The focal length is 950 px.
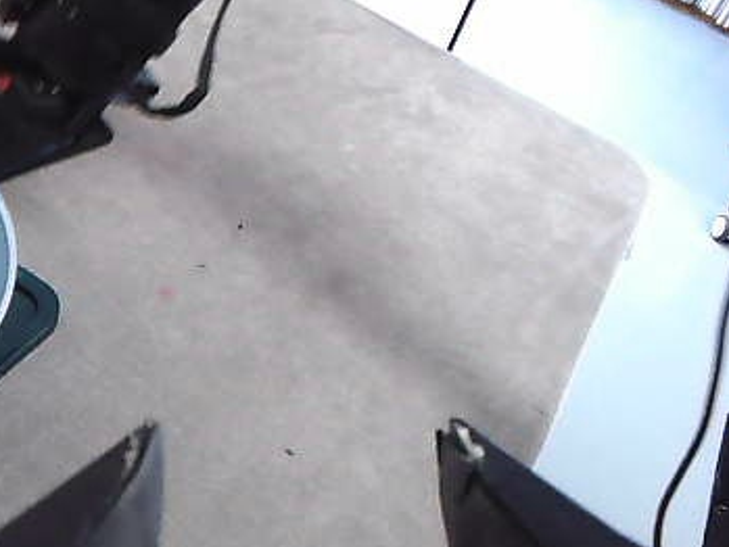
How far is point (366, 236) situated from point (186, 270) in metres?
0.149

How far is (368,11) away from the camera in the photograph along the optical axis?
95.4 centimetres

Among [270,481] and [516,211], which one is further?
[516,211]

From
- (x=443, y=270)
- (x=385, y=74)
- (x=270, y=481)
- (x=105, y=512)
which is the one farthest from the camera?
(x=385, y=74)

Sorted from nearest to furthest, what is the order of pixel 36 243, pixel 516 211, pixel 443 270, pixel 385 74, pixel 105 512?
pixel 105 512, pixel 36 243, pixel 443 270, pixel 516 211, pixel 385 74

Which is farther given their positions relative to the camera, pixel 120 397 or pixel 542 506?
pixel 120 397

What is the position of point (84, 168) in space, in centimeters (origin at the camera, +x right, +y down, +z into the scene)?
(-19.7, -7.4, 65.7)

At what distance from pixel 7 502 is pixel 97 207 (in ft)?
0.760

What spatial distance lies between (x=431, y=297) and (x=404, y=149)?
0.566 feet

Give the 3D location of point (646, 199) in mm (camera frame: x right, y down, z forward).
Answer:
(253, -67, 874)

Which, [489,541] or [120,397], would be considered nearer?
[489,541]

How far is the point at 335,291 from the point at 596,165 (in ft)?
1.139

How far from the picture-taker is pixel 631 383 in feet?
6.262

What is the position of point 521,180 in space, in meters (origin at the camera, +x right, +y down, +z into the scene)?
(0.135, -0.081, 0.830)

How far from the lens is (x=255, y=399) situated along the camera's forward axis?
22.33 inches

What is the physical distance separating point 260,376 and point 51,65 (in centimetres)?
24.4

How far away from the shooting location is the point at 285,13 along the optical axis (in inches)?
35.40

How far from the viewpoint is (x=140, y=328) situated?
573mm

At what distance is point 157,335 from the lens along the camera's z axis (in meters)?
0.574

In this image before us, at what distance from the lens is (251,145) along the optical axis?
74.0 cm

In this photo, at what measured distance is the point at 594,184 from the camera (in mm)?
863

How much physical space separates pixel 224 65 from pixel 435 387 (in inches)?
13.90

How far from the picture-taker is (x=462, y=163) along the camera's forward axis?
2.686 feet
